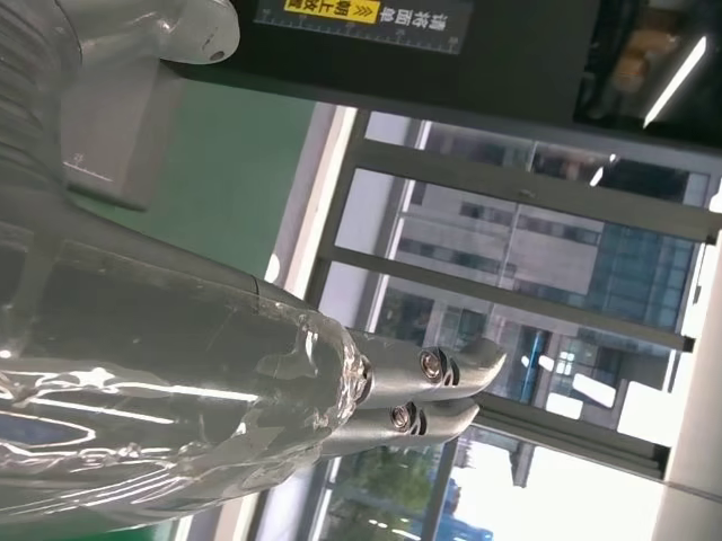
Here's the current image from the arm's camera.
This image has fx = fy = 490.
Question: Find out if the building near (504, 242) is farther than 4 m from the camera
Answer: No.

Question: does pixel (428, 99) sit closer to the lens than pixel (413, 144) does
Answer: Yes.

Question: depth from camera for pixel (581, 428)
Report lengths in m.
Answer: That's 2.1 m.

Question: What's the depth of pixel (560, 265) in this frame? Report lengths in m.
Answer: 2.2 m.

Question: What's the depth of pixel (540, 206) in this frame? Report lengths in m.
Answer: Around 2.3 m.

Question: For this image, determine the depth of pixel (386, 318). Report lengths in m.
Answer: Depth: 2.5 m.

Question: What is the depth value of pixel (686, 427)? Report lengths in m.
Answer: Estimated at 1.9 m.

